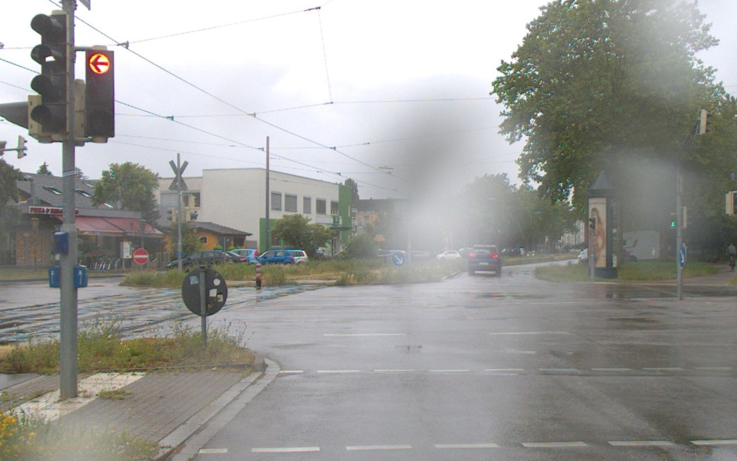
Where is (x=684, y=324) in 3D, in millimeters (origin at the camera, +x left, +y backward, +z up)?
(-6092, -17186, -1725)

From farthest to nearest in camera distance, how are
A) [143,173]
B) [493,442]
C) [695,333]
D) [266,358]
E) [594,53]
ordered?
[143,173]
[594,53]
[695,333]
[266,358]
[493,442]

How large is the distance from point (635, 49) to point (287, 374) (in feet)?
147

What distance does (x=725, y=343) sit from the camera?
1439cm

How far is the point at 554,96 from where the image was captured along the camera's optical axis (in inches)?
1944

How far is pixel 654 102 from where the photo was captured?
4750 centimetres

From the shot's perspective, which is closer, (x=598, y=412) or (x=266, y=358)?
(x=598, y=412)

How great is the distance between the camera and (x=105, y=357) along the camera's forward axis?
1138 centimetres

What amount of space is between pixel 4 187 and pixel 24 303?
50369 millimetres

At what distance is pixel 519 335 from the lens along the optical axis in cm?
1536

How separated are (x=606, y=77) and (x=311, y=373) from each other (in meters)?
41.8

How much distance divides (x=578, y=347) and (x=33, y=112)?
8.52m

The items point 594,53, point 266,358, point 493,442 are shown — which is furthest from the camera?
point 594,53

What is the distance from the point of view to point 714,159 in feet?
166

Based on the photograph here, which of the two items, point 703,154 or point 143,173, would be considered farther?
point 143,173

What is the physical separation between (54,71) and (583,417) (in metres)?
5.86

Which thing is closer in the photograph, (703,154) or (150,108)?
(150,108)

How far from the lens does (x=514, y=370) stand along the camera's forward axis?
1112cm

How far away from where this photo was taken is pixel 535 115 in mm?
51019

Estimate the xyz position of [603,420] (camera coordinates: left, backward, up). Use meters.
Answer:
(-2.06, -7.82, -1.59)

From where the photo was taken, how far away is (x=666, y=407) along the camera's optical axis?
853 centimetres

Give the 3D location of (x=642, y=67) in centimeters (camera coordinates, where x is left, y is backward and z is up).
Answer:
(-1485, -4845, 843)

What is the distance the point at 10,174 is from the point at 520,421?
160 ft
